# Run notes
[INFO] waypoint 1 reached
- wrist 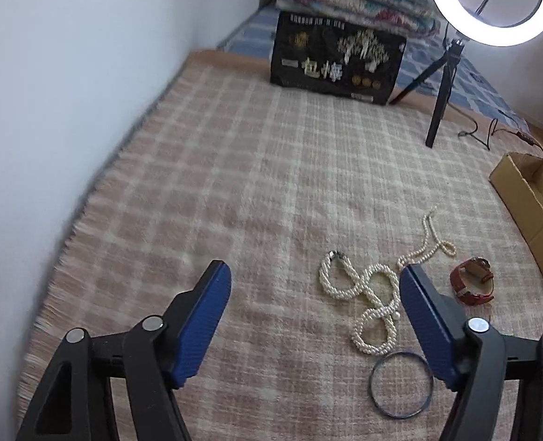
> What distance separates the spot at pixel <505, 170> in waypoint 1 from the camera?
356 mm
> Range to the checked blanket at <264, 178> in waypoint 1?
347 mm
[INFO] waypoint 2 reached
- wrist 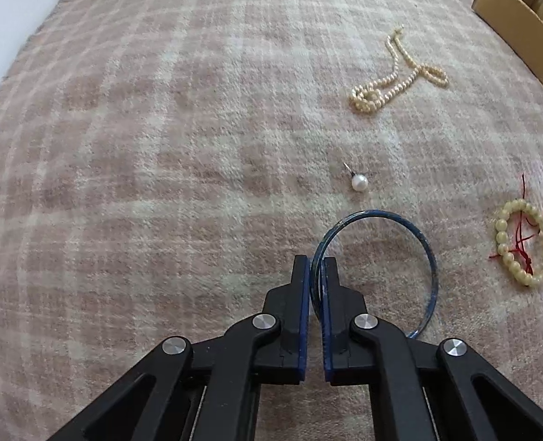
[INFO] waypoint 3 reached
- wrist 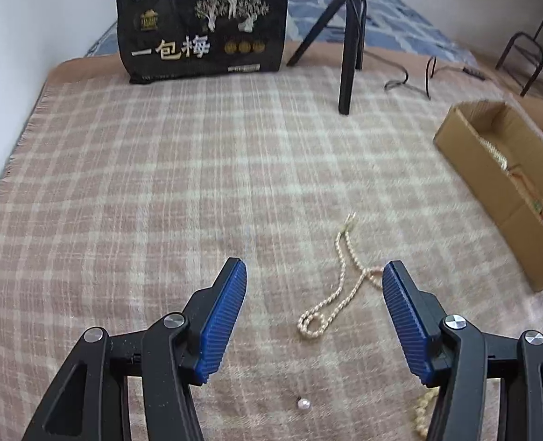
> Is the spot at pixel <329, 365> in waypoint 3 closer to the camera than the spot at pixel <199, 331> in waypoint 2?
nope
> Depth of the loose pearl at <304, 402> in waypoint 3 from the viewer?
180 mm
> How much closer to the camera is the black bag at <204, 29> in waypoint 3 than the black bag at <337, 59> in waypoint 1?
127 mm
